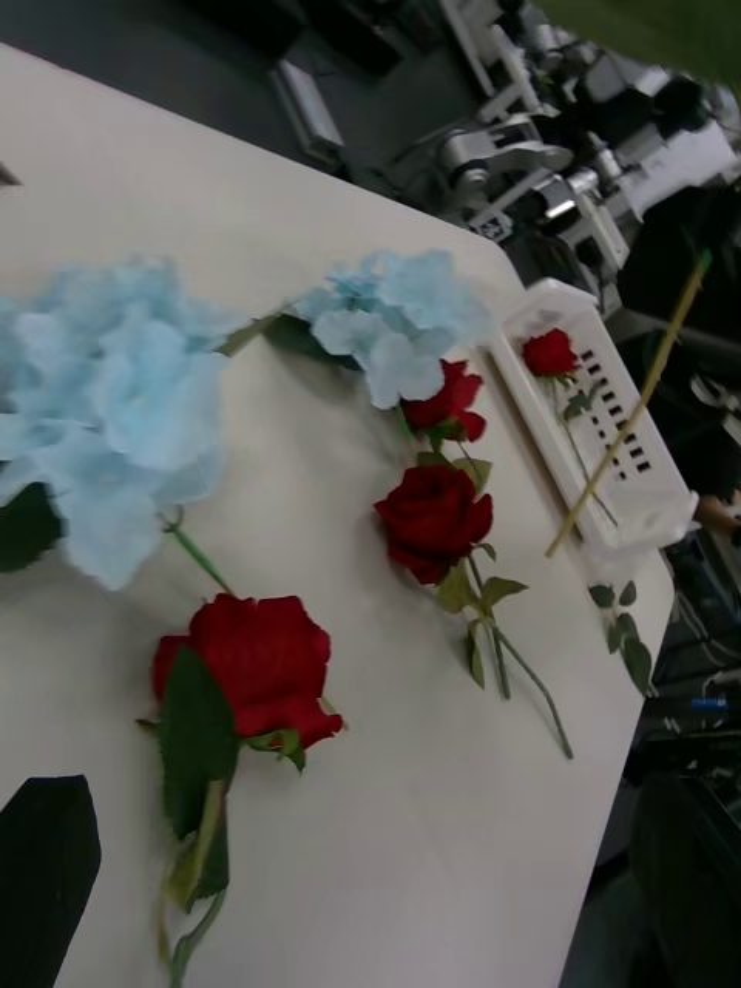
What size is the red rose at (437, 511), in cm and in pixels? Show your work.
Physical size ~ 8.4 cm
Opposite edges: (393, 560), (468, 478)
Apparent size = sqrt((468 - 393)**2 + (560 - 478)**2) = 111 px
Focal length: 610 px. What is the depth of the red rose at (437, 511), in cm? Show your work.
Depth = focal length * physical size / apparent size = 610 * 8.4 / 111 = 46.2 cm
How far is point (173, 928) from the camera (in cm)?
25.1
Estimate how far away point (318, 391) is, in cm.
49.1
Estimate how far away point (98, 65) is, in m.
1.704
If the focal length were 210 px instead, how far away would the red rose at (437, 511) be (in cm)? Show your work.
Depth = focal length * physical size / apparent size = 210 * 8.4 / 111 = 15.9 cm
